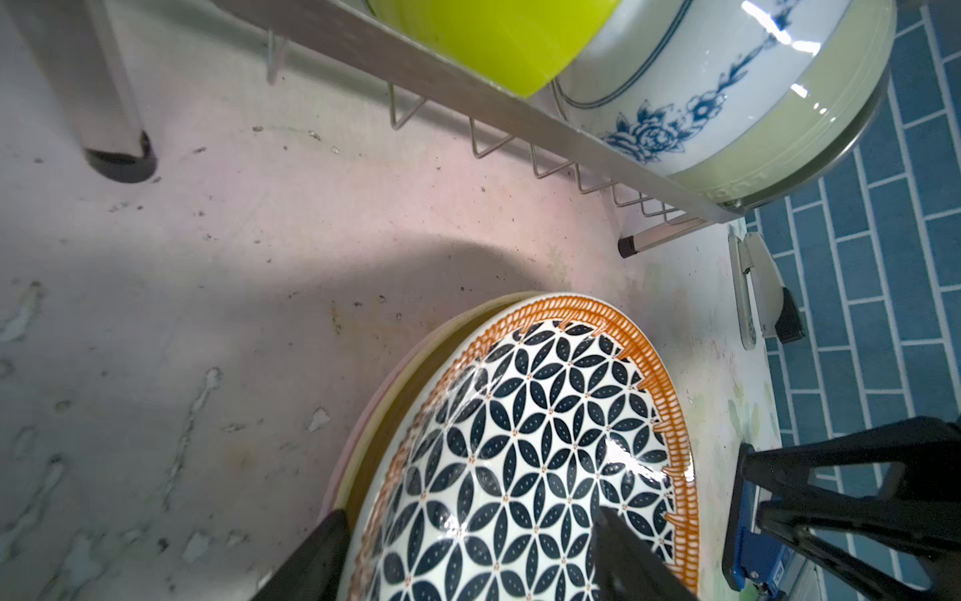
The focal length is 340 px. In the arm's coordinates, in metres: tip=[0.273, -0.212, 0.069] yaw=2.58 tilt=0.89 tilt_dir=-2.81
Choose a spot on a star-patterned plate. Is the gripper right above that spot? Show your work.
Star-patterned plate: pixel (519, 457)
Where the gripper would land: (402, 495)
Gap right in the picture ≈ 0.067 m
Gap up in the picture ≈ 0.004 m
Picture right, in the arm's axes = (cos(yaw), sin(yaw)) = (cos(2.58), sin(2.58)) = (-0.846, 0.533)
Picture up, in the arm's axes = (-sin(yaw), cos(yaw)) = (-0.533, -0.846)
Move = gap right × picture right + gap up × picture up = 0.067 × (-0.846, 0.533) + 0.004 × (-0.533, -0.846) = (-0.059, 0.032) m
New position = tip + move = (0.273, -0.212) + (-0.059, 0.032) = (0.214, -0.180) m
Distance to move = √((-0.059)² + 0.032²) = 0.067 m
Lined up (within 0.02 m)? 0.067 ≥ 0.02, so no
